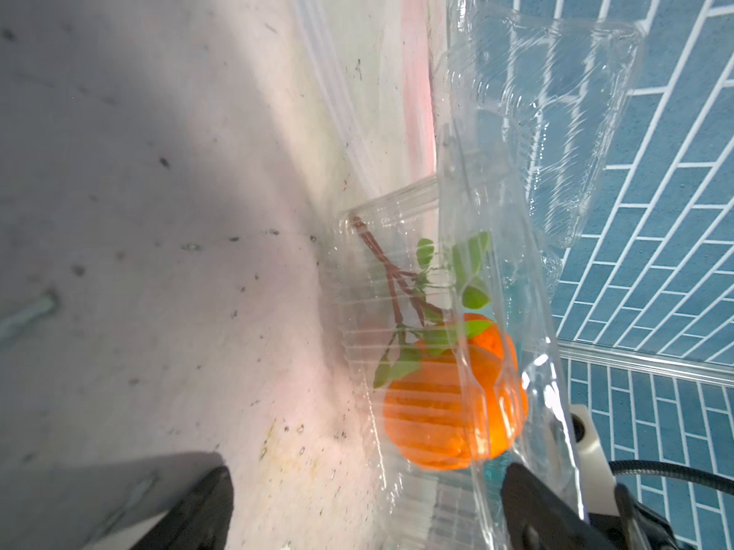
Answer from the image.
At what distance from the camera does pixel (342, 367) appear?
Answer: The depth is 15.9 centimeters.
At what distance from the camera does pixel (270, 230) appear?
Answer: The depth is 10.2 centimeters.
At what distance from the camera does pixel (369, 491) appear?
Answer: The depth is 21.9 centimeters.
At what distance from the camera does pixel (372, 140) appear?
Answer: The depth is 16.5 centimeters.
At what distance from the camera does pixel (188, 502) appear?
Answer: The depth is 7.4 centimeters.
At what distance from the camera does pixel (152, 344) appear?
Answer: The depth is 7.0 centimeters.
